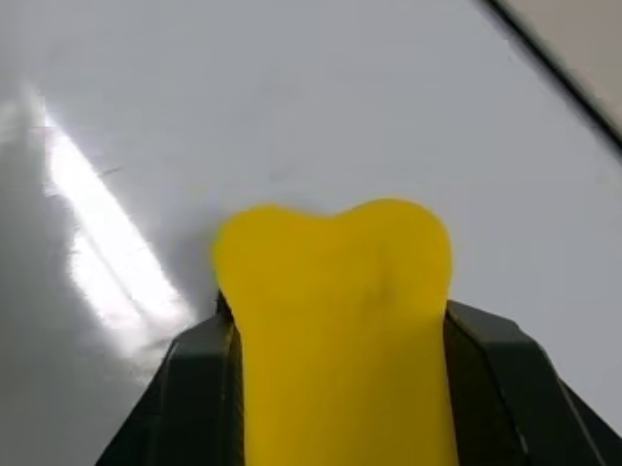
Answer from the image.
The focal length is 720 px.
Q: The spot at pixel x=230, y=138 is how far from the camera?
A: Around 12.8 centimeters.
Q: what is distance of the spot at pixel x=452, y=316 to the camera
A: Roughly 9.2 centimeters from the viewpoint.
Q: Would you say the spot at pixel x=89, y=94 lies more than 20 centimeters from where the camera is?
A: No.
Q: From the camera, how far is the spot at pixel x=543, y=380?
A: I'd estimate 7.6 centimeters.
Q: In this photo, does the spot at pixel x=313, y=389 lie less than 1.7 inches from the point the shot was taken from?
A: No.
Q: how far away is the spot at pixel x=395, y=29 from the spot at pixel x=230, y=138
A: 4.2 centimeters or so.
